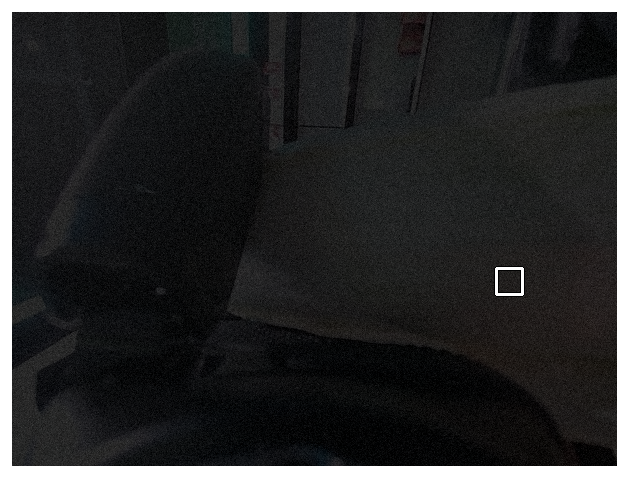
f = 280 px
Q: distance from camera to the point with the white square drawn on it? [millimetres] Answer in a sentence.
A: The photo places the point with the white square drawn on it at a depth of 73 mm.
